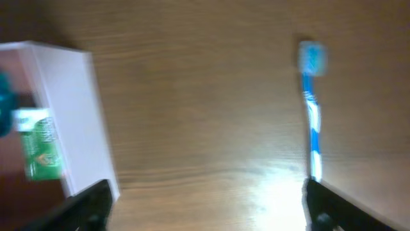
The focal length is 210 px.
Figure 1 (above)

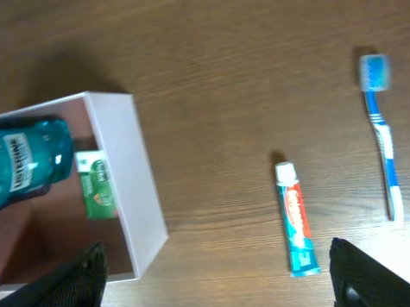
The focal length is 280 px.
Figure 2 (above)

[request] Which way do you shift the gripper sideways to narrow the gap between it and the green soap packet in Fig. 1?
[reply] Left
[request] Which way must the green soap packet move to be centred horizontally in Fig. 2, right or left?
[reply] Right
